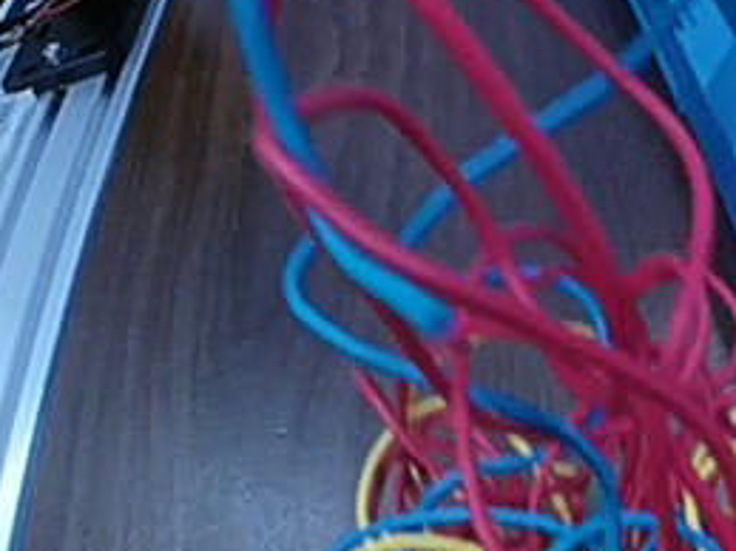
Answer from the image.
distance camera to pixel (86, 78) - 44.7 cm
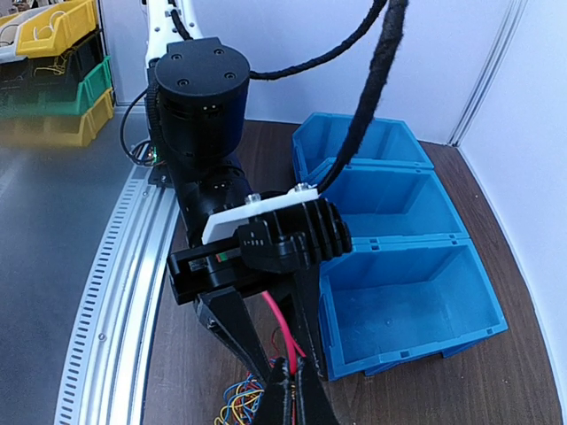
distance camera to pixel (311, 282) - 18.6 cm
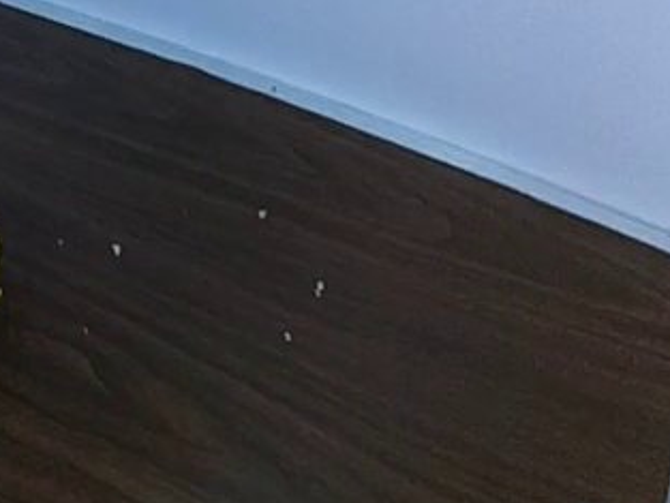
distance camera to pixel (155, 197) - 41.5 cm
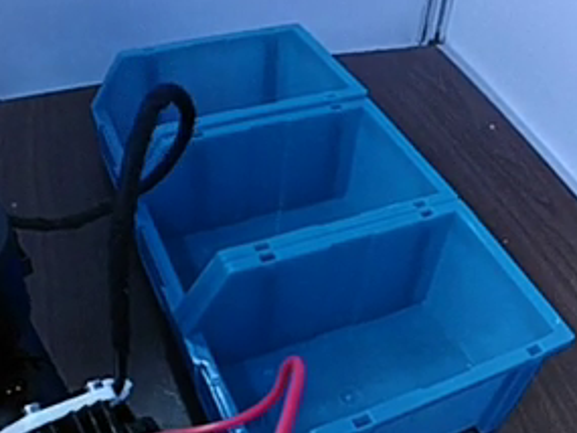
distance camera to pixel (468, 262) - 53.2 cm
